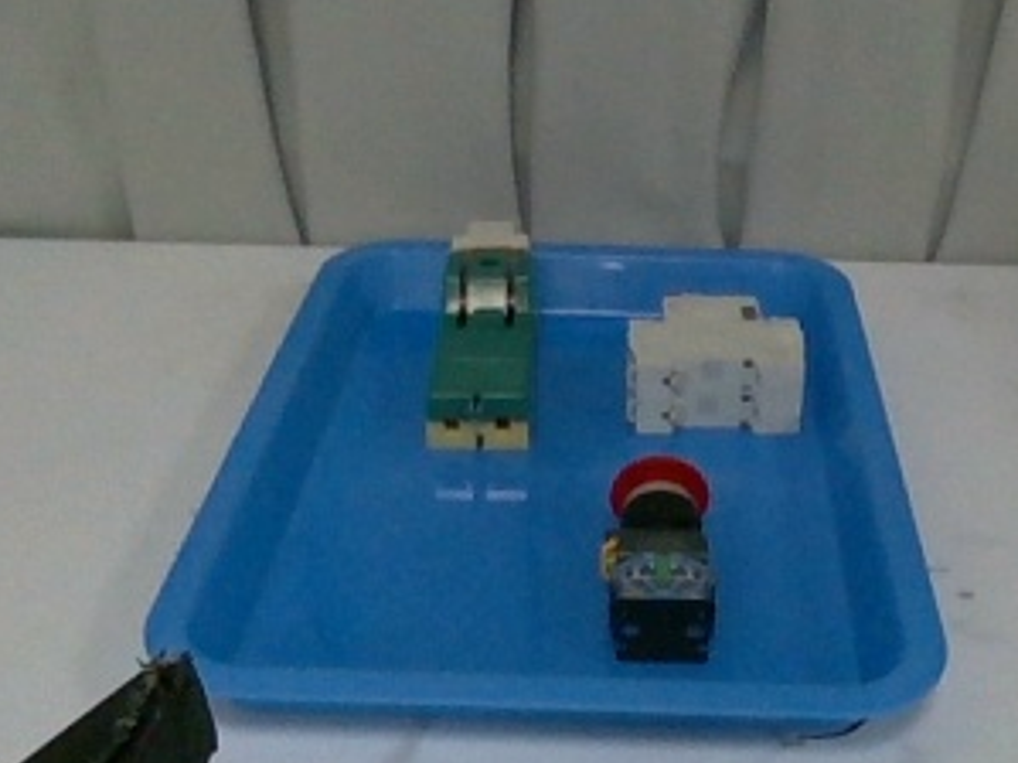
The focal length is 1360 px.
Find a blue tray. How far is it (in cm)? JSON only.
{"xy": [359, 567], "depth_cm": 52.3}
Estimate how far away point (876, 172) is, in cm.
72.3
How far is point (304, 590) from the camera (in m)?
0.510
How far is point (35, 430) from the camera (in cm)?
59.9
